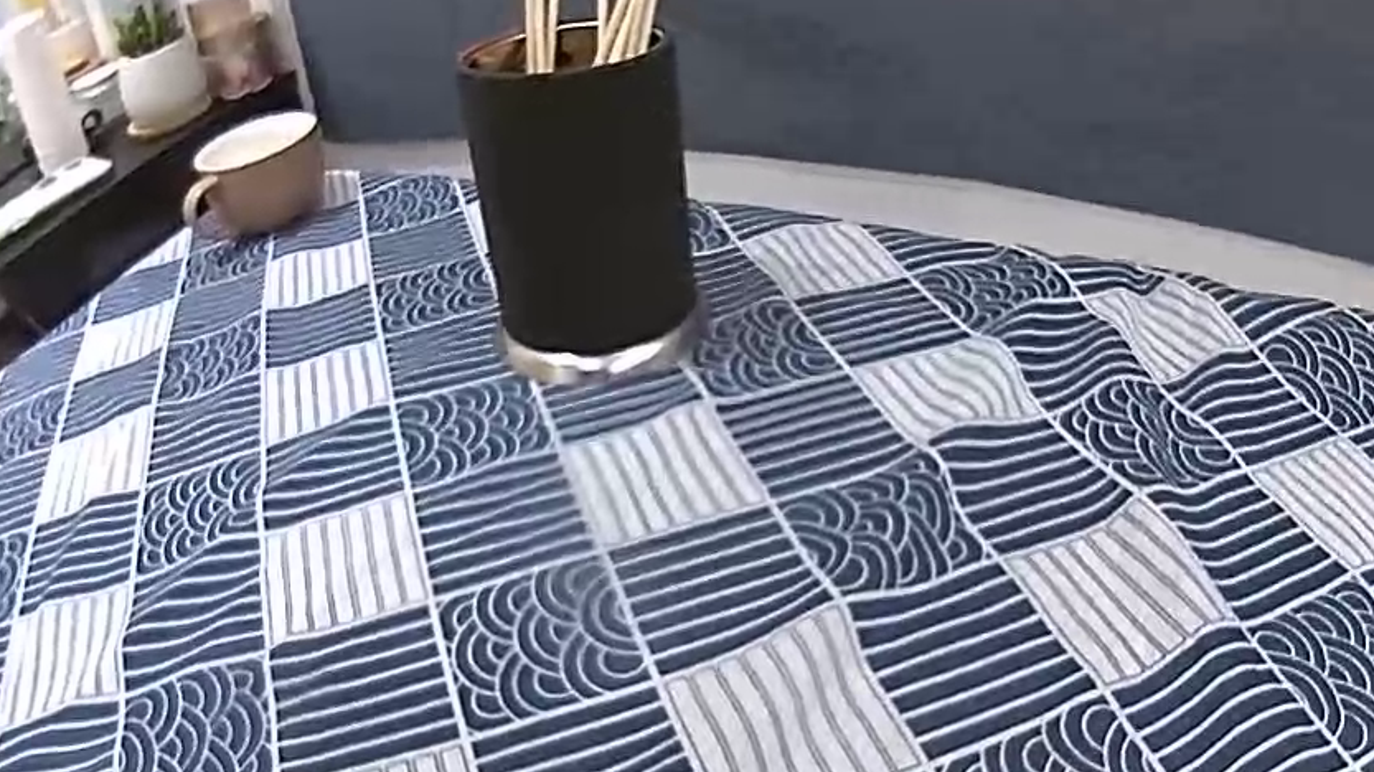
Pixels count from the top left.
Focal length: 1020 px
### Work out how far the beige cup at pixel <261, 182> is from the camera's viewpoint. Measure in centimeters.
The beige cup at pixel <261, 182> sits about 64.4 cm away.

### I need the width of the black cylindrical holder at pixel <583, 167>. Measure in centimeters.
9.9 cm wide.

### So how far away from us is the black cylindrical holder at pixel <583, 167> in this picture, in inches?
Around 17.3 in.

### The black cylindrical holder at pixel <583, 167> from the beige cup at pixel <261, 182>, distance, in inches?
Approximately 14.2 in.

